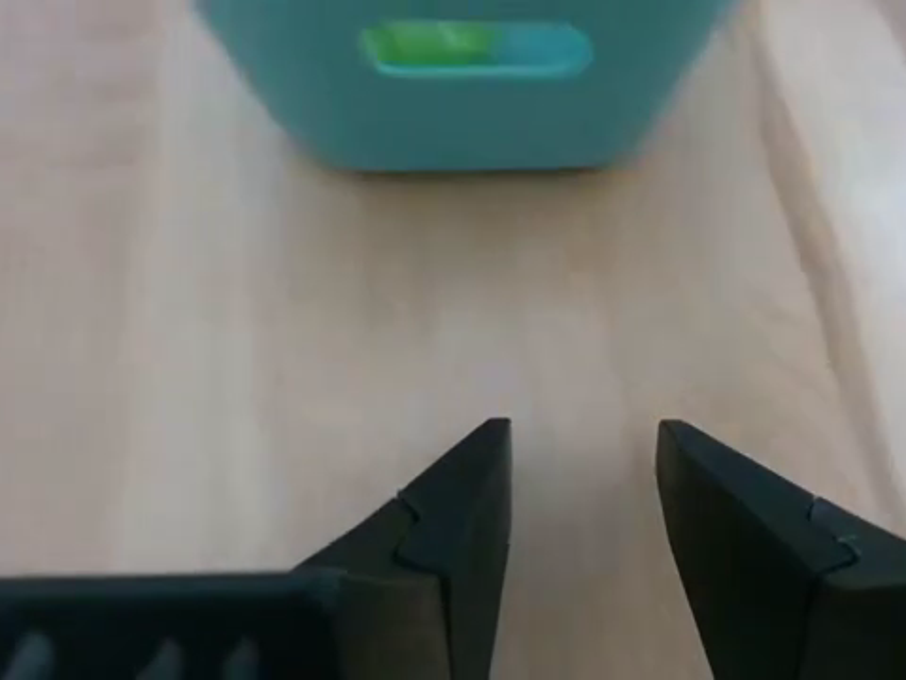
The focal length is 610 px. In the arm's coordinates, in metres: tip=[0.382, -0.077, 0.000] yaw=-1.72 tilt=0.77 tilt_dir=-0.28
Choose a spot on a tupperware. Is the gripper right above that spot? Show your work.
Tupperware: pixel (472, 104)
Spot straight below the gripper: (585, 458)
Offset right in the image ≈ -0.023 m
Offset up in the image ≈ 0.054 m
Image right, in the arm's axes = (cos(yaw), sin(yaw)) = (cos(-1.72), sin(-1.72)) = (-0.149, -0.989)
Image up, in the arm's axes = (-sin(yaw), cos(yaw)) = (0.989, -0.149)
Move = offset right · image right + offset up · image up = -0.023 · (-0.149, -0.989) + 0.054 · (0.989, -0.149) = (0.057, 0.015) m
New position = tip + move = (0.382, -0.077) + (0.057, 0.015) = (0.439, -0.062) m
Distance to move = √(0.057² + 0.015²) = 0.059 m
Lined up (within 0.02 m)? 0.059 ≥ 0.02, so no
